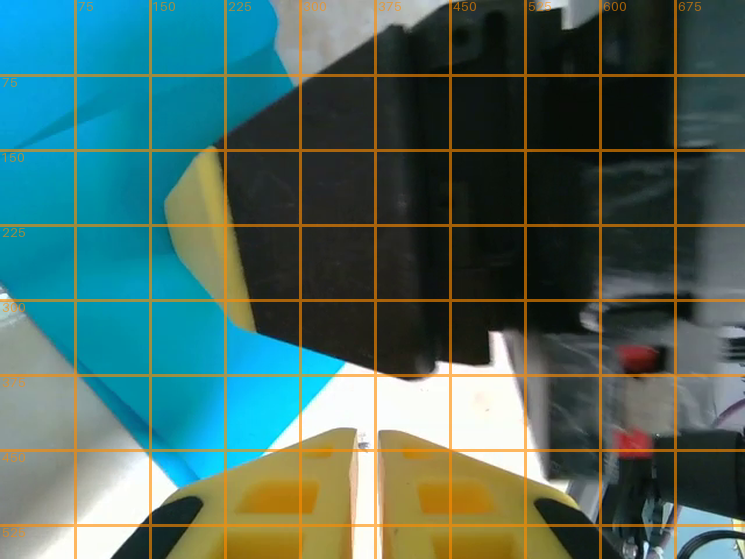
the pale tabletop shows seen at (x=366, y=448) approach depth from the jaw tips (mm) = 48
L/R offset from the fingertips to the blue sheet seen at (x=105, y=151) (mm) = 60 to the left
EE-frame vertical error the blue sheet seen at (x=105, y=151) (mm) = 54 up
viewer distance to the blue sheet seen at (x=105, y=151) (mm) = 103
